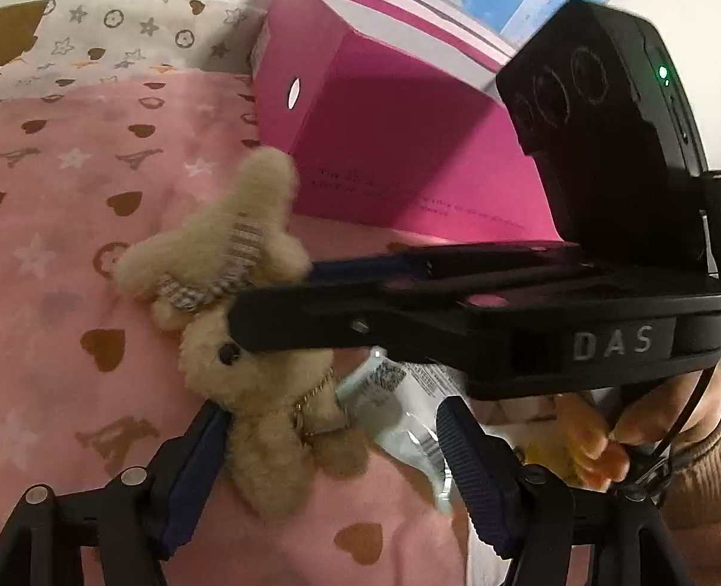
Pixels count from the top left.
(1) Is the gap between the camera and point (83, 274) smaller than 300 millimetres?
Solution: yes
(2) Could you check if point (116, 498) is closer to the camera than 40 millimetres?
Solution: no
(3) Along the viewing direction, how far away is point (251, 382)?
Solution: 97 millimetres
(4) Find the depth of point (197, 515).
Solution: 70 millimetres
(5) the depth at point (104, 143)?
Solution: 155 millimetres
(6) depth check: point (246, 148) vs point (310, 71), which is farther
Solution: point (246, 148)
